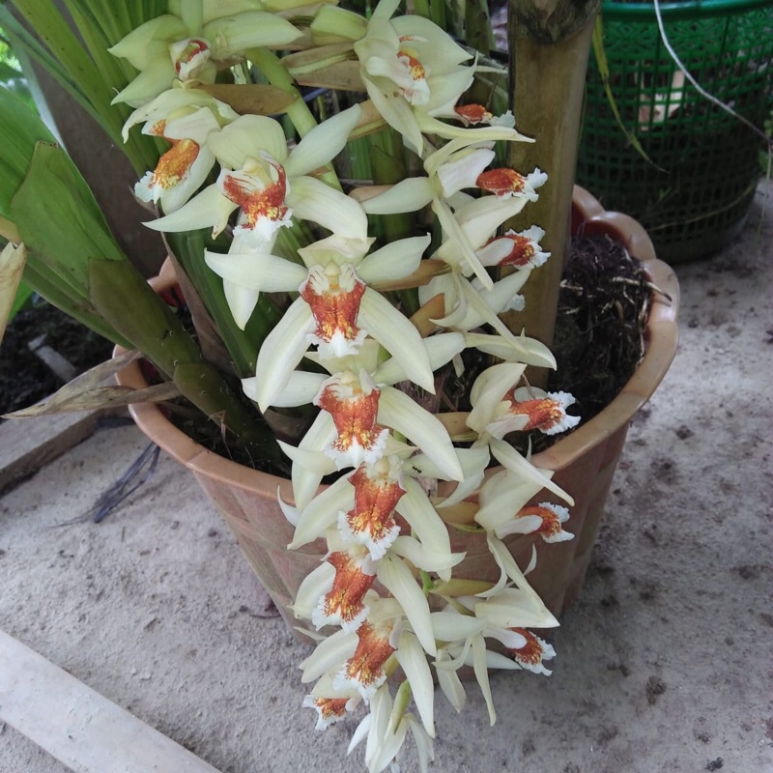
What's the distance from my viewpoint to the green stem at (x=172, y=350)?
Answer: 0.630 metres.
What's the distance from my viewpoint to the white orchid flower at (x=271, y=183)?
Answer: 0.467 metres.
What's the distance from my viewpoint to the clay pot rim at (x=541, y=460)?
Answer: 0.608 metres.
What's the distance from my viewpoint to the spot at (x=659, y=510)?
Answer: 0.866 metres.
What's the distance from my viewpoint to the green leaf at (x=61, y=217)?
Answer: 0.559 metres.
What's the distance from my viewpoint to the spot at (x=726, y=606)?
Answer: 0.791 metres.
